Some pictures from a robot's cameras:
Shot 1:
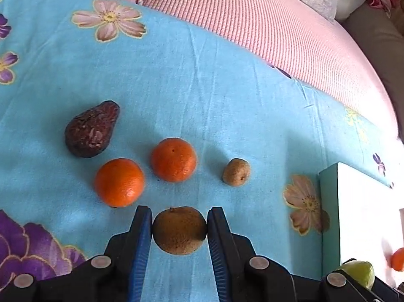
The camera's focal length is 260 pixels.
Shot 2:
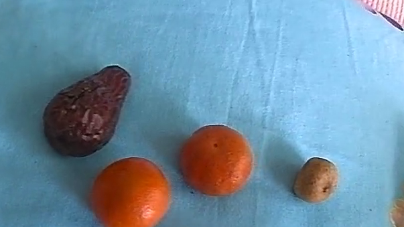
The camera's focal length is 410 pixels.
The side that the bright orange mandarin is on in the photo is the left.
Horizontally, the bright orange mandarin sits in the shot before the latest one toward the left.
